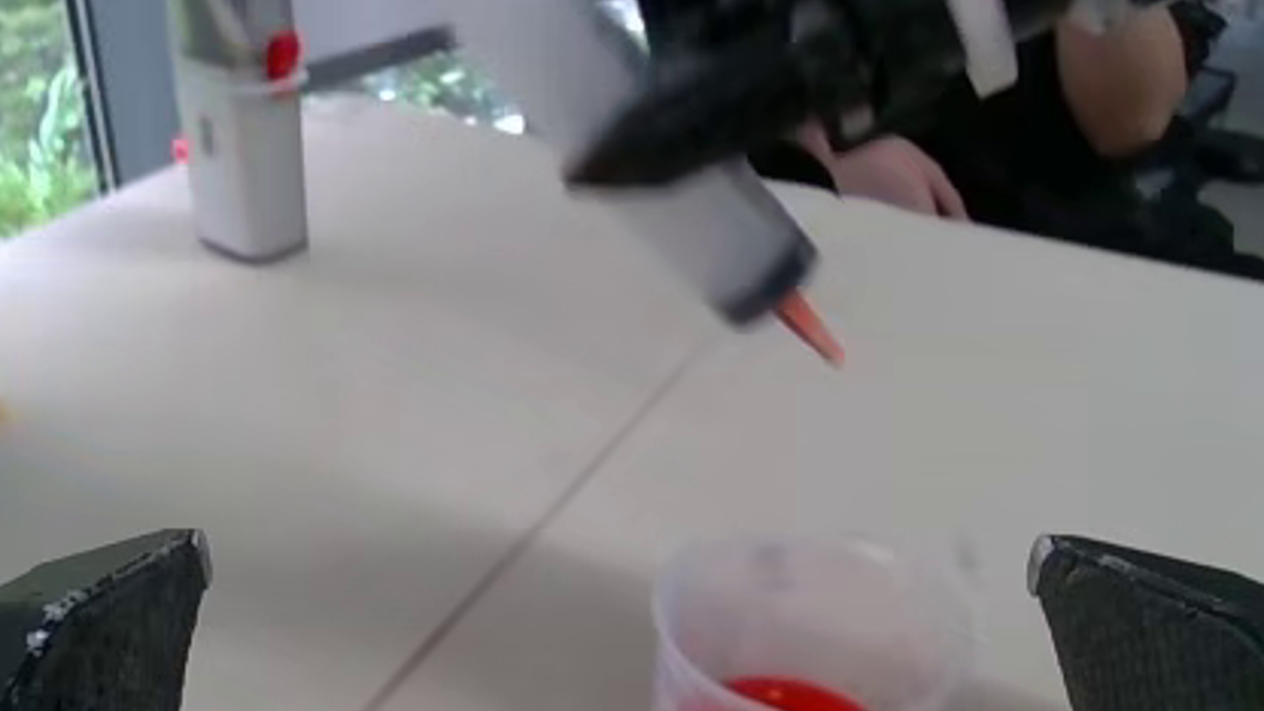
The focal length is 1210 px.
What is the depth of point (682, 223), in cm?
33.1
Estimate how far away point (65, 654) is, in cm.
7.4
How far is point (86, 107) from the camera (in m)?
1.029
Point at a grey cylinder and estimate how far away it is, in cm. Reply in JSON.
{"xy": [232, 53], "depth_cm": 55.9}
